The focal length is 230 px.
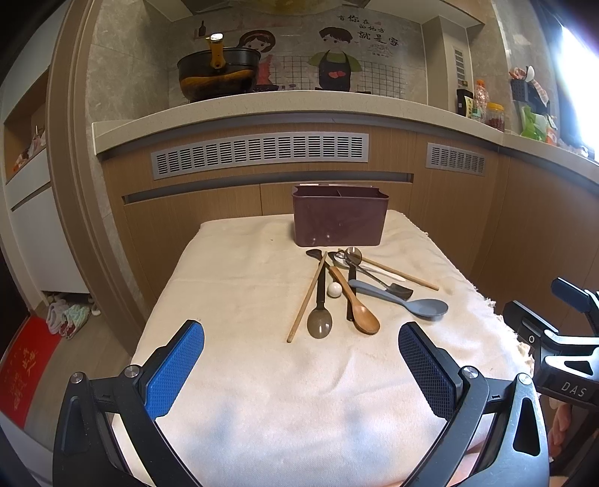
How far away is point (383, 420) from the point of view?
0.548 ft

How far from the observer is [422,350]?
8.3cm

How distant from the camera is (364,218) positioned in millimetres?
427

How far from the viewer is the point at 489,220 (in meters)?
0.680

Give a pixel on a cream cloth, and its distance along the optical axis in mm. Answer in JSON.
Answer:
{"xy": [262, 393], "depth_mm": 201}

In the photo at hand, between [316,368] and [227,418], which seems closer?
[227,418]

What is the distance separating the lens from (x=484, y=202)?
647 mm

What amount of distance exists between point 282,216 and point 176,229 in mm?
322

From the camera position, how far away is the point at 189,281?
0.367 meters

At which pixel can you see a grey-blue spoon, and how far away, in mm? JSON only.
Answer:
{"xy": [426, 308], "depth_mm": 287}

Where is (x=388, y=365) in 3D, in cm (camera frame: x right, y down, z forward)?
(9.8, 12.5, 22.3)

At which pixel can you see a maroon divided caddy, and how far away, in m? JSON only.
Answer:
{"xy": [340, 217], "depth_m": 0.426}

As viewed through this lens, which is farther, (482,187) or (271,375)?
(482,187)

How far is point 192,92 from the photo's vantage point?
57.5 cm

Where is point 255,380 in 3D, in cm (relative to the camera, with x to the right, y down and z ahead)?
(-4.8, 13.5, 21.5)

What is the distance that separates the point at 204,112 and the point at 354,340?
0.563 m

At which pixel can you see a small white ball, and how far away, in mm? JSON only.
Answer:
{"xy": [334, 289], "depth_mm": 327}

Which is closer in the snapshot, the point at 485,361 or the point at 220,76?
the point at 485,361

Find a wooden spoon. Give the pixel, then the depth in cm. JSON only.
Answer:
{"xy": [356, 304], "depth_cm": 30.1}

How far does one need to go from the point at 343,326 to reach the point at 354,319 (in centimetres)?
1.8

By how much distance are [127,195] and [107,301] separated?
0.358 metres

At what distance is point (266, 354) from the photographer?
0.247m

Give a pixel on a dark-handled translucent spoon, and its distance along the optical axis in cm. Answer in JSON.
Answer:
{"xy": [319, 318], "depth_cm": 29.2}
